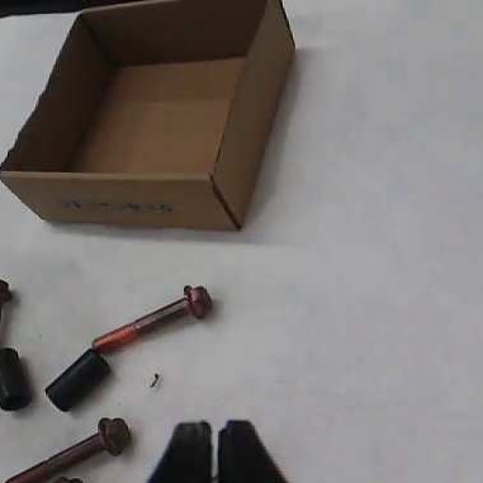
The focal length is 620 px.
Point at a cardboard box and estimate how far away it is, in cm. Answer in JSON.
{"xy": [148, 126], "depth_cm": 43.0}
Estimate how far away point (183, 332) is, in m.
0.343
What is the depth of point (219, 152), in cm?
34.4
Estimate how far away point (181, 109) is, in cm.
42.6
